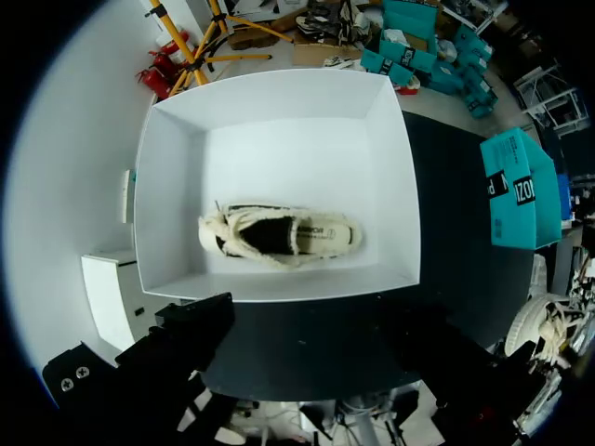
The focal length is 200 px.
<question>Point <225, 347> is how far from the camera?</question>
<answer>34.7 centimeters</answer>
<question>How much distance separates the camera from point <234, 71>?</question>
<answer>108.0 centimeters</answer>
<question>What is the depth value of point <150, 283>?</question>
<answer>22.2 centimeters</answer>
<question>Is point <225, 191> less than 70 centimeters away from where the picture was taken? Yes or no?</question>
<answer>Yes</answer>
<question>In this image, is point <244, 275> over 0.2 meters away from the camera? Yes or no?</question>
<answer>Yes</answer>
